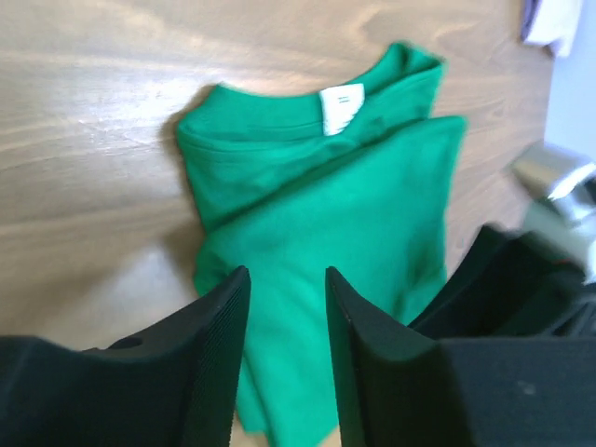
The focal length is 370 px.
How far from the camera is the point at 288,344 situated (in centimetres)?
23.9

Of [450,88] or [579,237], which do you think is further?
[450,88]

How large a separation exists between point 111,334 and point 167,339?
112 mm

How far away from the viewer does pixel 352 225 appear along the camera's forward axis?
273 millimetres

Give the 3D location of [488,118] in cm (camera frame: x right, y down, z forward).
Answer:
(23.6, -13.9, 45.5)

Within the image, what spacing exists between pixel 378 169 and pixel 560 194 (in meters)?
0.117

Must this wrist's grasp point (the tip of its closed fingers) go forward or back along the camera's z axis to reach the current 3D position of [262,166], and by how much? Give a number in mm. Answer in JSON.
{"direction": "forward", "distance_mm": 60}

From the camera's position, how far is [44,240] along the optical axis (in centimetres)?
14.2

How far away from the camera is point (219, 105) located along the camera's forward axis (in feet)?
0.605

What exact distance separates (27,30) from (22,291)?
9.6cm

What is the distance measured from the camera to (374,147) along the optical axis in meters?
0.273

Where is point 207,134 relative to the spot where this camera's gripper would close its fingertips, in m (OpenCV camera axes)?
(-0.041, -0.063, 0.032)

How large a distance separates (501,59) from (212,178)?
17.52 inches

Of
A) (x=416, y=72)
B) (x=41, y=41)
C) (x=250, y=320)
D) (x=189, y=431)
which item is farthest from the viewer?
(x=416, y=72)

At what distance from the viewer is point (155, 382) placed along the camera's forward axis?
0.054 m

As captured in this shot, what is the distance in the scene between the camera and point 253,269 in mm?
208

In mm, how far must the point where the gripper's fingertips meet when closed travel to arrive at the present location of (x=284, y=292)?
82

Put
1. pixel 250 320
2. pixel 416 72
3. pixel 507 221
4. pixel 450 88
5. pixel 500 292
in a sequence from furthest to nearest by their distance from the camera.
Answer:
pixel 507 221, pixel 450 88, pixel 416 72, pixel 500 292, pixel 250 320

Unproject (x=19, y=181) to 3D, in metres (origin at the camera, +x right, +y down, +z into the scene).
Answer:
(-0.104, -0.018, 0.133)

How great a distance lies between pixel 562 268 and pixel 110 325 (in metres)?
0.250

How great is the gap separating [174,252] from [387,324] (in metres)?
0.128

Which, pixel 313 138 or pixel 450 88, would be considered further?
pixel 450 88

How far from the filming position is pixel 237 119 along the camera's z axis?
0.194m

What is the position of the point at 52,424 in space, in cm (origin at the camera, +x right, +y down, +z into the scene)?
(-2.6, 2.0, 3.7)

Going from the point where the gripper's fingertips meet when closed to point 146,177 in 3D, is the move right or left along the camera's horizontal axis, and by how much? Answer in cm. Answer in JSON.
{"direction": "left", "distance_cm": 6.5}

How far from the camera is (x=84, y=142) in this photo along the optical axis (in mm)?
146

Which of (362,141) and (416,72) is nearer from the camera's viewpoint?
(362,141)
